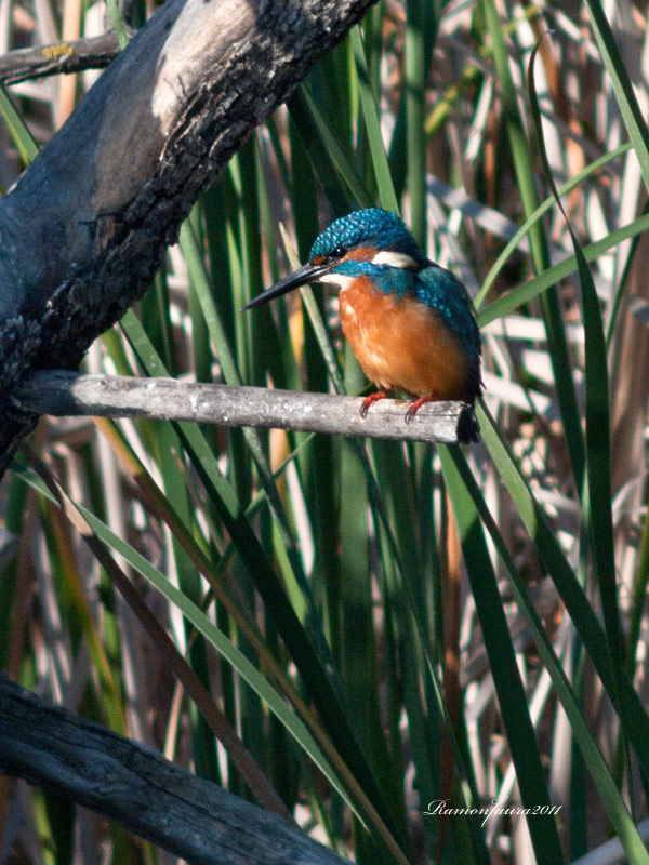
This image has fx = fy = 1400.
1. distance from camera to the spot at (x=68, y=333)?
The spot at (x=68, y=333) sits about 54.2 cm away.
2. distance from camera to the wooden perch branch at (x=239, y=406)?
The wooden perch branch at (x=239, y=406) sits about 47.4 cm away.
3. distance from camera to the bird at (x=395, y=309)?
The bird at (x=395, y=309) sits about 62.0 cm away.
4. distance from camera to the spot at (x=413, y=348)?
The spot at (x=413, y=348) sits about 61.0 cm away.
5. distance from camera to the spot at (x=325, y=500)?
The spot at (x=325, y=500) sits about 63.6 cm away.
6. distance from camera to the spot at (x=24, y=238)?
The spot at (x=24, y=238) sits about 53.6 cm away.
